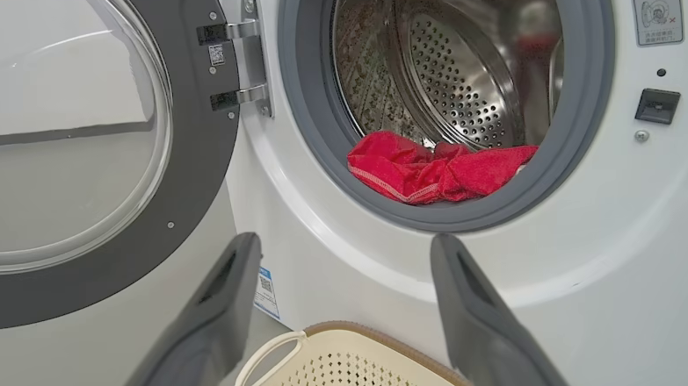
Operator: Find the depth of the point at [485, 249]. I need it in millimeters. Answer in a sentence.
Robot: The camera sees the point at [485, 249] at a depth of 427 millimeters.
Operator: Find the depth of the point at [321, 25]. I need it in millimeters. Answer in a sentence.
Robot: The camera sees the point at [321, 25] at a depth of 510 millimeters.
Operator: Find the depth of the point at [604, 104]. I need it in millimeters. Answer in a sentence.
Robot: The camera sees the point at [604, 104] at a depth of 316 millimeters.
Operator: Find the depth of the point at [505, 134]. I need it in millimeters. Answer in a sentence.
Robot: The camera sees the point at [505, 134] at a depth of 745 millimeters.
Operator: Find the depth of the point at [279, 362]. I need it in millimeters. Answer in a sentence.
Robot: The camera sees the point at [279, 362] at a depth of 532 millimeters.
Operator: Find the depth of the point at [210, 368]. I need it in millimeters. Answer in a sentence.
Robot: The camera sees the point at [210, 368] at a depth of 74 millimeters.
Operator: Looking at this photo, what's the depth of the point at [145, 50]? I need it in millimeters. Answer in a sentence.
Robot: The point at [145, 50] sits 424 millimeters from the camera.
